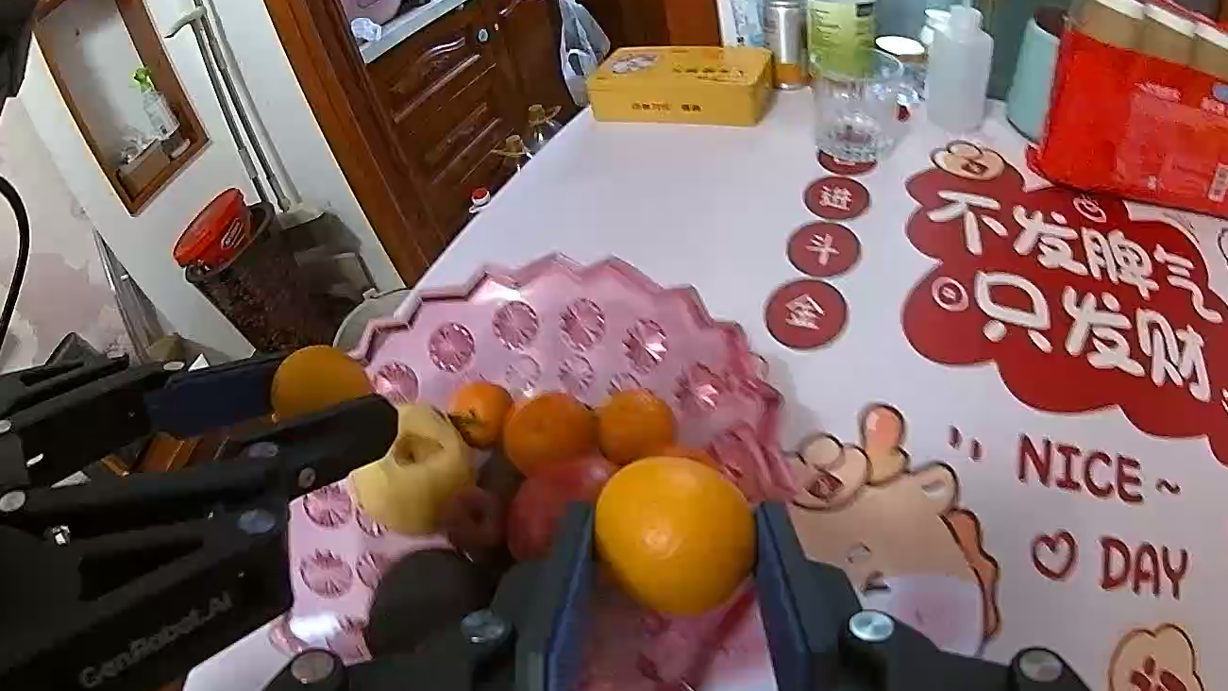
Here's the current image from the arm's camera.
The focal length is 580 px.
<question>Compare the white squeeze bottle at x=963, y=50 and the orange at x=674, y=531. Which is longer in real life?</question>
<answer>the white squeeze bottle</answer>
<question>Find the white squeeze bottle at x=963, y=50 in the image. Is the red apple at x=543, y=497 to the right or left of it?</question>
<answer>left</answer>
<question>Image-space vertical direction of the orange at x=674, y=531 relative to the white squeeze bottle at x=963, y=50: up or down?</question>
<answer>down</answer>
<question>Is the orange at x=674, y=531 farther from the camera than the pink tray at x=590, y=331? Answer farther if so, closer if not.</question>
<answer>closer</answer>
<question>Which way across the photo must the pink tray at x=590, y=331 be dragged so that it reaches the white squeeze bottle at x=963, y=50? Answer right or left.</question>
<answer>right</answer>
